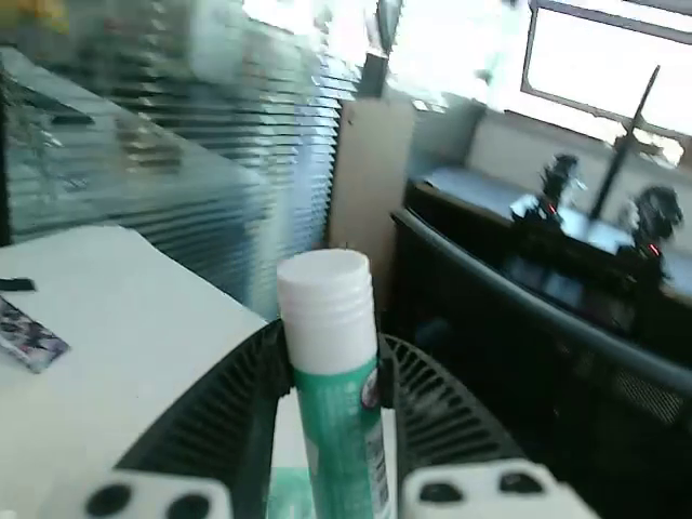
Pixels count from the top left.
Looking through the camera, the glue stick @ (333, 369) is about 11.8 cm away.
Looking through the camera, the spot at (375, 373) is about 12.4 cm away.
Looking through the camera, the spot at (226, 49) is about 89.1 cm away.
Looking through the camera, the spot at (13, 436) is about 42.8 cm away.
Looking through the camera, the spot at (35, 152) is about 69.7 cm away.
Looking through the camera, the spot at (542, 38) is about 141.0 cm away.
